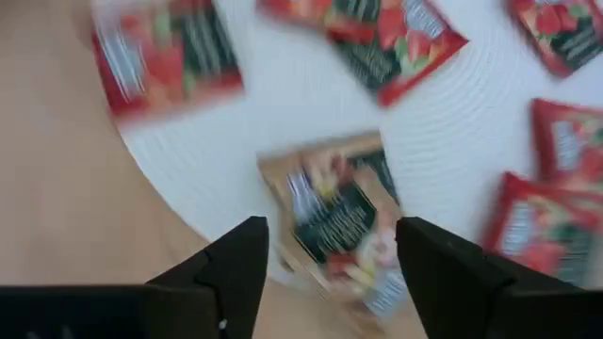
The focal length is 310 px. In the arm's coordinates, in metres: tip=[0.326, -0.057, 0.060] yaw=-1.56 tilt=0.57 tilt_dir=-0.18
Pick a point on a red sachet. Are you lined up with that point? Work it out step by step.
Red sachet: pixel (568, 125)
Going straight down, the gripper lands at: (307, 227)
Offset right in the picture ≈ 0.178 m
Offset up in the picture ≈ 0.067 m
Picture right, in the arm's axes = (cos(yaw), sin(yaw)) = (cos(-1.56), sin(-1.56)) = (0.011, -1.000)
Picture up, in the arm's axes = (-sin(yaw), cos(yaw)) = (1.000, 0.011)
Move = offset right * picture right + offset up * picture up = 0.178 * (0.011, -1.000) + 0.067 * (1.000, 0.011) = (0.069, -0.177) m
New position = tip + move = (0.326, -0.057) + (0.069, -0.177) = (0.395, -0.234) m
Length of the move = sqrt(0.069^2 + (-0.177)^2) = 0.190 m
Lined up (within 0.02 m)? 0.190 >= 0.02, so no
